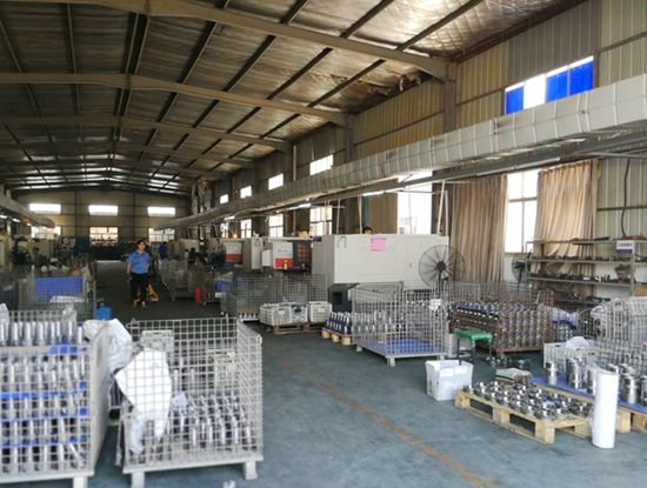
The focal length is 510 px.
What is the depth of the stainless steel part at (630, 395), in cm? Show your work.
Edges: (630, 385), (630, 404)
True size ≈ 15.1 cm
Apparent size = 404 − 385 = 19 px
Distance from the camera = focal length × true size ÷ apparent size = 510 × 15.1 ÷ 19 = 405.3 cm
